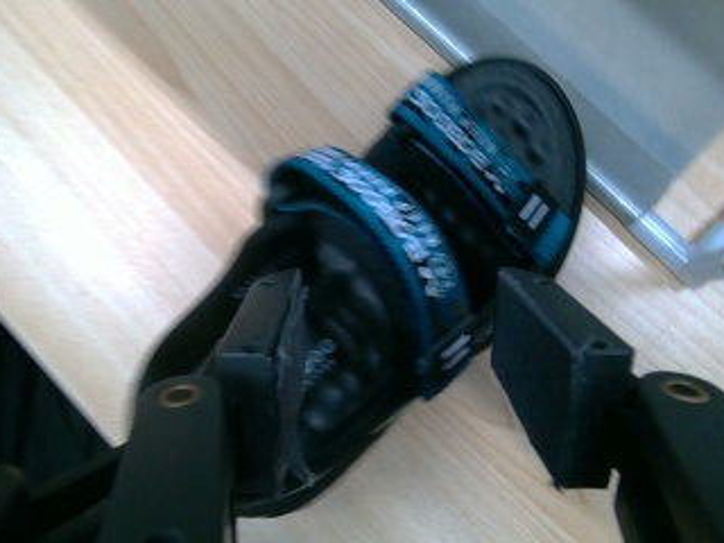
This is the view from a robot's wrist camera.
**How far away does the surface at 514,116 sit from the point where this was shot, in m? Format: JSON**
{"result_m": 0.157}

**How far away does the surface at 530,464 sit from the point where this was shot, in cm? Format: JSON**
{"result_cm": 19.3}

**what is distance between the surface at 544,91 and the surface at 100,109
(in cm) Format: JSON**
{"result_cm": 18.0}

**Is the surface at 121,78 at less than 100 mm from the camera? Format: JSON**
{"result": false}

